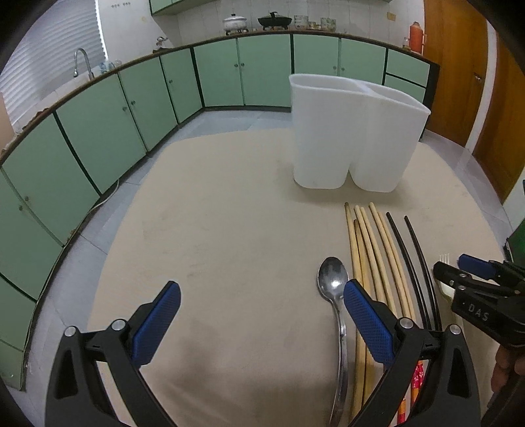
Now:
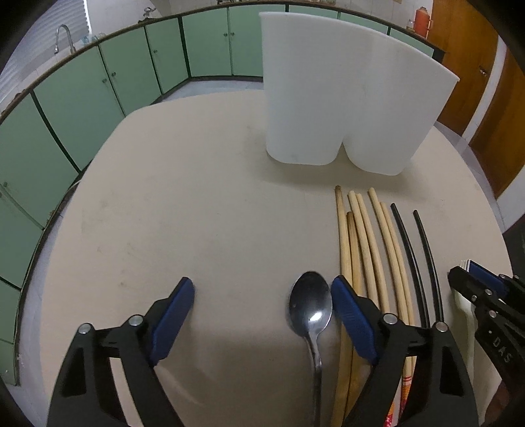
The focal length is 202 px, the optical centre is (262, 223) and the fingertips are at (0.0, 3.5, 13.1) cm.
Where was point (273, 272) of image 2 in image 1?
[305, 261]
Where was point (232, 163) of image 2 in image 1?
[268, 189]
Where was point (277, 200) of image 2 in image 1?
[304, 214]
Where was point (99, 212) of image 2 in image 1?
[159, 223]
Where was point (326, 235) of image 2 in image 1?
[340, 237]
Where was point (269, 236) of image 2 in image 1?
[300, 238]
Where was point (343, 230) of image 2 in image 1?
[351, 233]
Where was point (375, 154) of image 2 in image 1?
[372, 176]
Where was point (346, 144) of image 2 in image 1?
[351, 171]
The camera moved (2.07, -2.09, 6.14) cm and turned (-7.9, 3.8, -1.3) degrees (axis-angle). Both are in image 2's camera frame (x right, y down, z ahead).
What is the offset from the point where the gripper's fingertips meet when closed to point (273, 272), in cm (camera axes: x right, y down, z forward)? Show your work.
Match in image 1: (305, 261)
Lens distortion: small
Corrected for the turn = (305, 261) rotated by (7.9, -3.8, 1.3) degrees = (290, 233)
Disparity in y = 233 - 272 = -39 px
Pixels from centre = 233 - 223 = 10 px
Depth = (focal length × move down - pixels from centre × move ahead) / disparity = (202 × (-2.09) - 10 × 6.14) / (-39) = (-422.18 - 61.4) / (-39) = -483.58 / (-39) = 12.4 cm
Right of the camera = (x - centre x) × depth / focal length = (273 - 262) × 12.4 / 202 = 0.7 cm
Down from the camera = (y - centre y) × depth / focal length = (272 - 223) × 12.4 / 202 = 3.0 cm
From the fingertips = (right, down, depth) - fingertips = (0.7, 3.0, 12.4) - (0.0, 3.5, 13.1) = (0.7, -0.5, -0.7) cm
Between the fingers? yes
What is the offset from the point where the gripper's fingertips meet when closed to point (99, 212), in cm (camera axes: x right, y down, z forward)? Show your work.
Match in image 1: (159, 223)
Lens distortion: too large to triangulate
Estimated depth ≈ 14.7 cm
Right of the camera ≈ -15.8 cm
Down from the camera ≈ -1.1 cm
From the fingertips = (right, down, depth) - fingertips = (-15.8, -1.1, 14.7) - (0.0, 3.5, 13.1) = (-15.8, -4.6, 1.6) cm
Between the fingers? no
